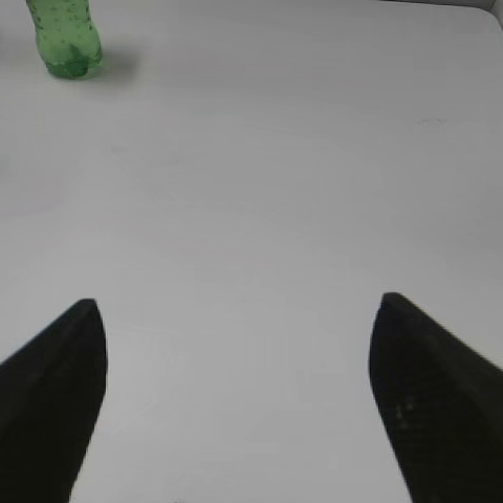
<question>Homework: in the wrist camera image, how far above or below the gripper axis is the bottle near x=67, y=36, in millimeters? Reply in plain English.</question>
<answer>In the eye-in-hand camera, the up/down gap between the gripper's aim and the bottle near x=67, y=36 is 40 millimetres up.</answer>
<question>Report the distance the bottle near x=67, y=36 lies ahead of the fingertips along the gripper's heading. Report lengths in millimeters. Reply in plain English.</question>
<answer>The remaining forward travel before the fingers are even with the bottle near x=67, y=36 is 415 millimetres.</answer>
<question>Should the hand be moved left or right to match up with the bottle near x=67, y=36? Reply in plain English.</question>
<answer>Aligning the TCP with the bottle near x=67, y=36 requires a shift to the left.</answer>
